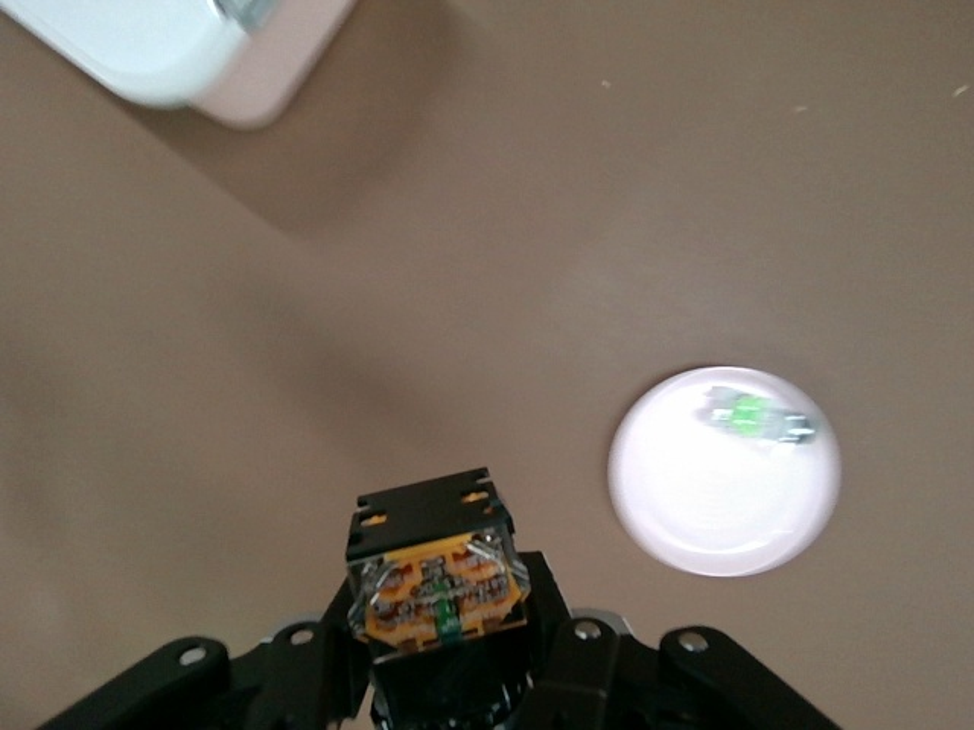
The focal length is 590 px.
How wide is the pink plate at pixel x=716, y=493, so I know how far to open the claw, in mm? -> approx. 206 millimetres
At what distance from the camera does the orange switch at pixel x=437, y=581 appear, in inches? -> approx. 4.8 inches
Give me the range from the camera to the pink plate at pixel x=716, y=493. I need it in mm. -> approx. 524 millimetres
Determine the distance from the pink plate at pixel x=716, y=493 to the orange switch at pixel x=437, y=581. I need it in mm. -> approx. 460 millimetres
